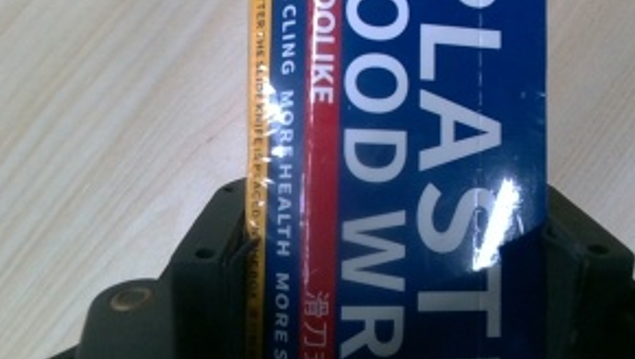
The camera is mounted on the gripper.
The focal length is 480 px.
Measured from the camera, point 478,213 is seventy-six millimetres away.
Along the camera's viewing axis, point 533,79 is seventy-four millimetres out.
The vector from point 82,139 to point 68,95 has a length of sixteen millimetres.
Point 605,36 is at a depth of one hundred fifty-seven millimetres.
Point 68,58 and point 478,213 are one hundred fifty-one millimetres apart.
